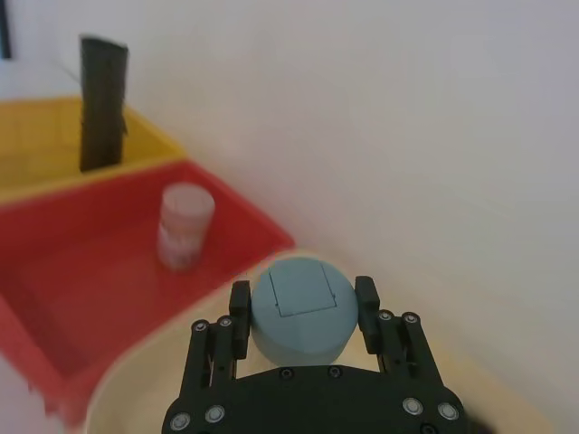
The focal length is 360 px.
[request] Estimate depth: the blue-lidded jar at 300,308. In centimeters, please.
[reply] Somewhere near 15.7 centimeters.
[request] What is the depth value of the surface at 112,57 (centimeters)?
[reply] I'd estimate 35.9 centimeters.
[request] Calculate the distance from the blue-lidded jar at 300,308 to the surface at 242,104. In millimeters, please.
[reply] Around 342 millimeters, point to point.
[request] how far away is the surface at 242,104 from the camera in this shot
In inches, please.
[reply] That's 17.3 inches.
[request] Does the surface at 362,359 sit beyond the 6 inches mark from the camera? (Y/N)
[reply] Y
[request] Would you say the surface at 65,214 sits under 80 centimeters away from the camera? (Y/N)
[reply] Y
